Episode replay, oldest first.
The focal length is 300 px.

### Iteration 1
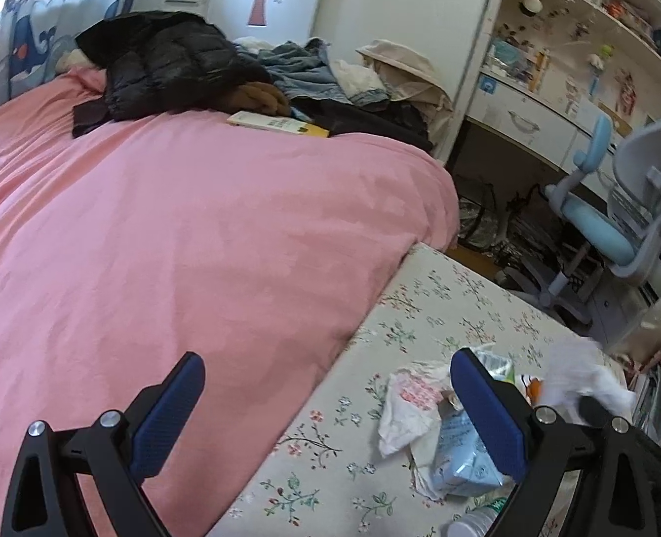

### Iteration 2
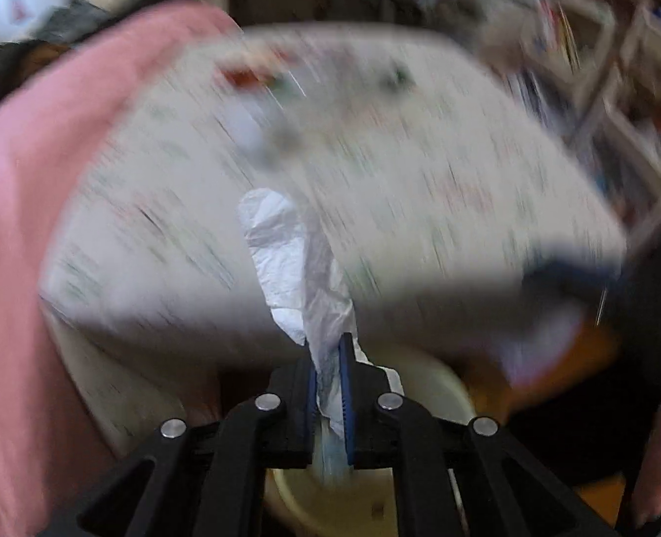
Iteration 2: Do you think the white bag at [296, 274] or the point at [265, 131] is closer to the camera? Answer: the white bag at [296, 274]
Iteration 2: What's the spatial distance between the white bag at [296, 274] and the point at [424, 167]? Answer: roughly 15.6 cm
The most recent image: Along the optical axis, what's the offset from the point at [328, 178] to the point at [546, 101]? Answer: roughly 46.2 cm
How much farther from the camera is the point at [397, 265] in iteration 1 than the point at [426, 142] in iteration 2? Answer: 16.4 cm
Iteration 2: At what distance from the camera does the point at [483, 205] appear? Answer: roughly 18.6 cm
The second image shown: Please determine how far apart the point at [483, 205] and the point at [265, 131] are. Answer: roughly 17.3 cm
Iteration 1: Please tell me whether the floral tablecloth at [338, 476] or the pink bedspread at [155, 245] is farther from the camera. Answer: the pink bedspread
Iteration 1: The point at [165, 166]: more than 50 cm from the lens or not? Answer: nope
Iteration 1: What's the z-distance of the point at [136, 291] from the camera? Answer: roughly 20.9 cm
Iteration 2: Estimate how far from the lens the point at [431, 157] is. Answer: roughly 21.1 cm
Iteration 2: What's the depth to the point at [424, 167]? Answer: roughly 20.4 cm
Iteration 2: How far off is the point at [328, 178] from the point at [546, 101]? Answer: roughly 93.6 cm
